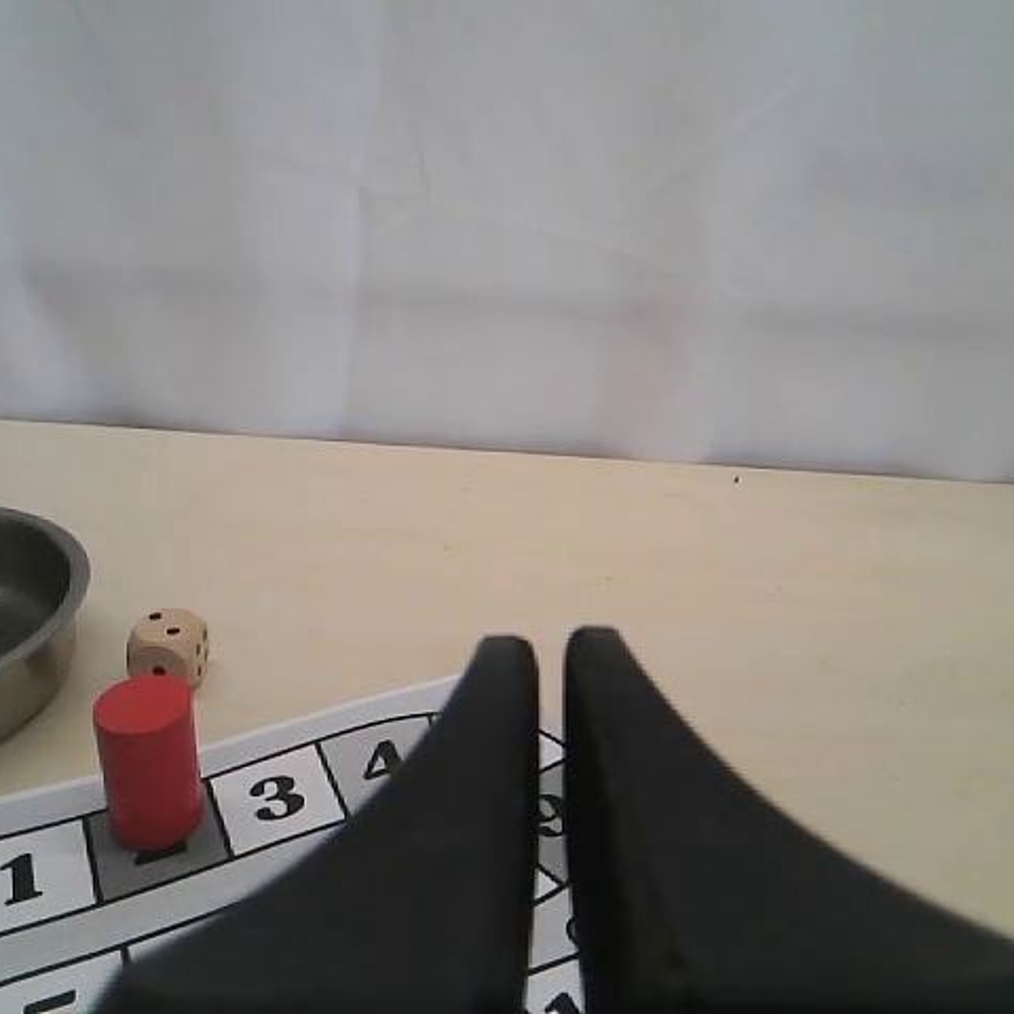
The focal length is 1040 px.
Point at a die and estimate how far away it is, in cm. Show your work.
Position in the image: (172, 645)
Opposite edges: (130, 636), (207, 652)
Size in the image = sqrt((207 - 130)**2 + (652 - 636)**2) = 79 px
True size ~ 3.4 cm
Distance from the camera = focal length * true size / size in the image = 1040 * 3.4 / 79 = 44.8 cm
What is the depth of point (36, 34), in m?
0.638
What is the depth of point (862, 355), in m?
0.701
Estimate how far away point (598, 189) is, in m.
0.661
